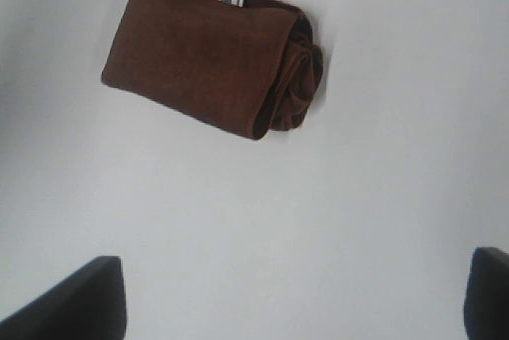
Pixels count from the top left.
how much the gripper must go left-right, up-down and front-back for touching the white tag @ column 237, row 0? Measure in centimeters. -> left 3.9 cm; up 4.6 cm; forward 33.7 cm
